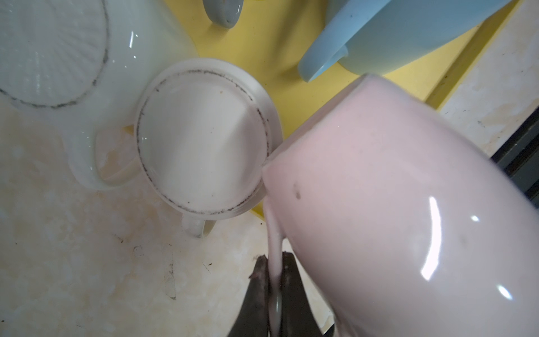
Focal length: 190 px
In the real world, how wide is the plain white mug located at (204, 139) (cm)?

7.7 cm.

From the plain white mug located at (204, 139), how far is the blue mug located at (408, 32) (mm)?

115 mm.

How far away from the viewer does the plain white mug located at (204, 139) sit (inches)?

3.9 in.

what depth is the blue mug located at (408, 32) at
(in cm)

9.4 cm.

